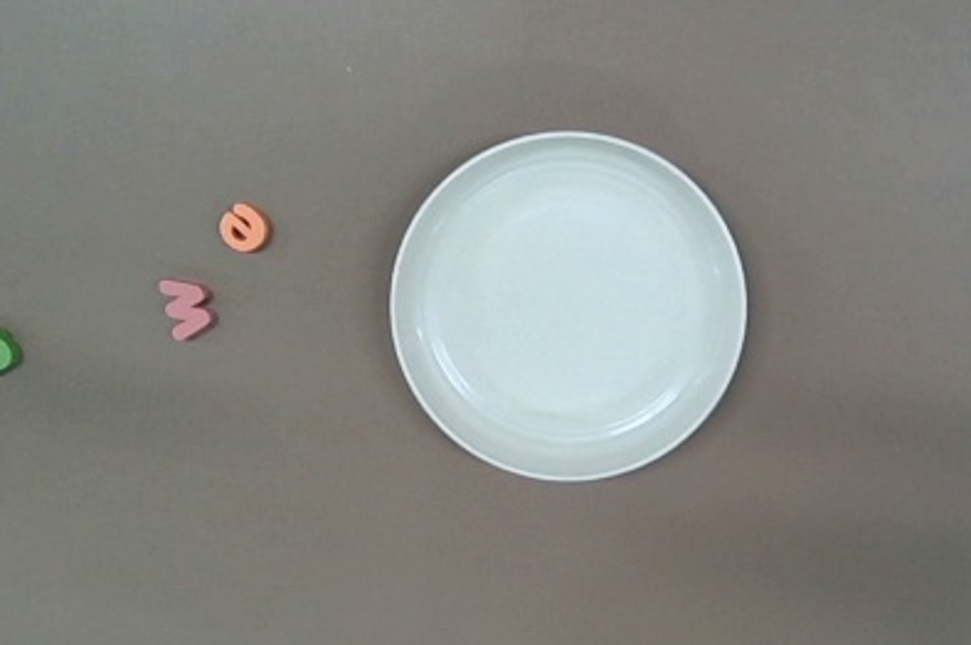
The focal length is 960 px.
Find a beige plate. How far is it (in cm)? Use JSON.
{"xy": [570, 306], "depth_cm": 55.1}
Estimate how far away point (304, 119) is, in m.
0.531
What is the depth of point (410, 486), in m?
0.582
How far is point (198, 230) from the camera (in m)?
0.545
